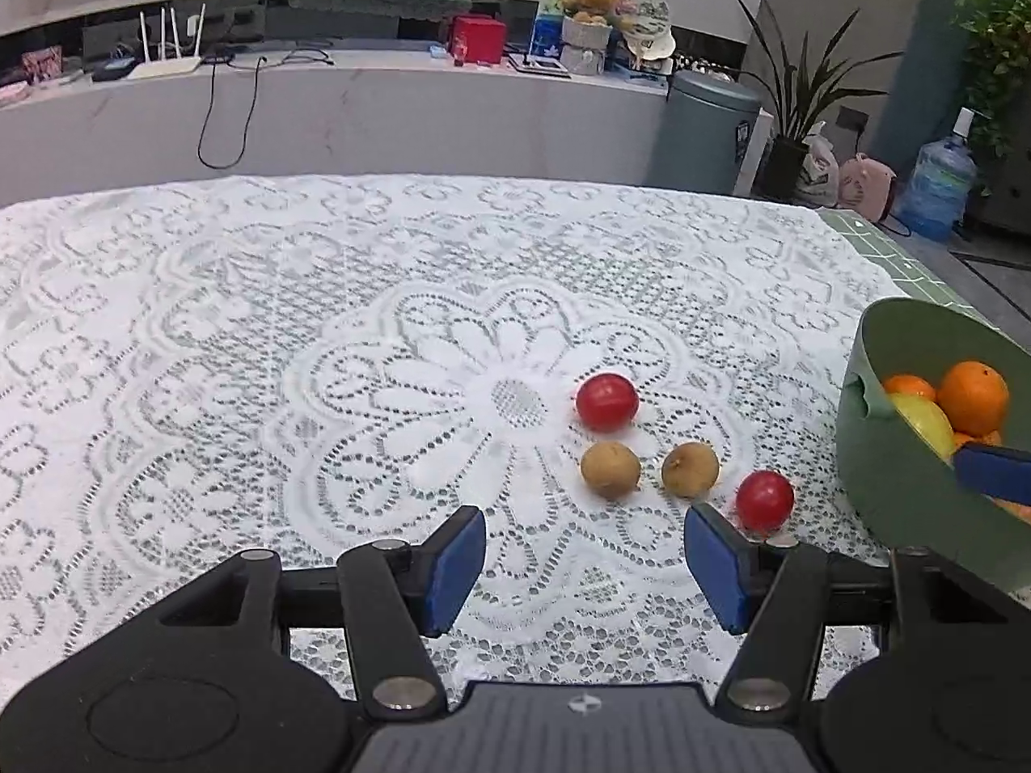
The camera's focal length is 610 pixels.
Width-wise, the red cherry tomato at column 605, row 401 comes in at three centimetres.
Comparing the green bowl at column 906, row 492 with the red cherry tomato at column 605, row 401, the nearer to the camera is the green bowl.
